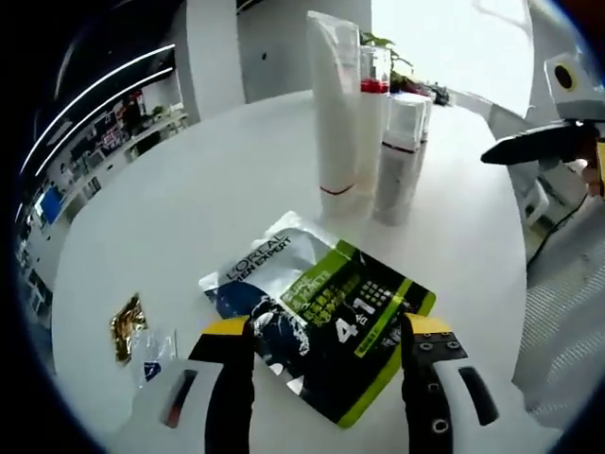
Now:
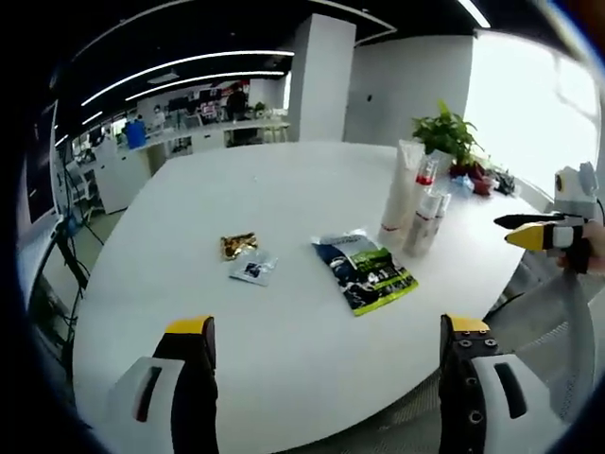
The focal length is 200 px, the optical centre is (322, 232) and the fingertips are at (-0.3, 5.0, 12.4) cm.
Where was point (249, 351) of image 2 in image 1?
out of view
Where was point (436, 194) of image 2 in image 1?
[411, 101]
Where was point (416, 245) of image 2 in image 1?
[398, 204]
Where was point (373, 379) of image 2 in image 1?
out of view
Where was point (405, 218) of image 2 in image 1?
[361, 163]
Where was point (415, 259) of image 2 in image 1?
[398, 228]
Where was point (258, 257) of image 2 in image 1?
[150, 348]
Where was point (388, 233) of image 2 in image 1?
[337, 197]
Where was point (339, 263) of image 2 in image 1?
[267, 320]
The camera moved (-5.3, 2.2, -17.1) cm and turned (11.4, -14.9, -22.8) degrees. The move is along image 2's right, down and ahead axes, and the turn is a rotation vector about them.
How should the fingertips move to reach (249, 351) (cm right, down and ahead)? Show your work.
In image 1: out of view, so can't triangulate
Depth by eye ≈ 17.9 cm
Right of the camera ≈ -8.0 cm
Down from the camera ≈ 12.9 cm
Offset = (right, down, depth) − fingertips = (-8.0, 12.9, 17.9) − (-0.3, 5.0, 12.4) = (-7.7, 7.9, 5.5) cm
Would the fingertips close on that exact spot? no
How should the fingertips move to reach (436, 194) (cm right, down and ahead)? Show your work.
In image 1: (411, 101)
Lens distortion: large, but it mostly cancels out here
With the camera's turn undone = (411, 101) rotated by (-11.4, 14.9, 22.8) degrees = (513, 190)
Parallax in x = 513 − 436 = 77 px
Pixels from centre = 513 − 322 = 191 px
Depth = (focal length × move right − pixels from centre × move ahead) ÷ parallax = (200 × (-5.3) − 191 × (-17.1)) ÷ 77 = (-1060 − (-3266.1)) ÷ 77 = 2206.1 ÷ 77 = 28.7 cm
Right of the camera ≈ 18.7 cm
Down from the camera ≈ -6.3 cm
Offset = (right, down, depth) − fingertips = (18.7, -6.3, 28.7) − (-0.3, 5.0, 12.4) = (19.0, -11.3, 16.3) cm
Would the fingertips close on that exact spot? no
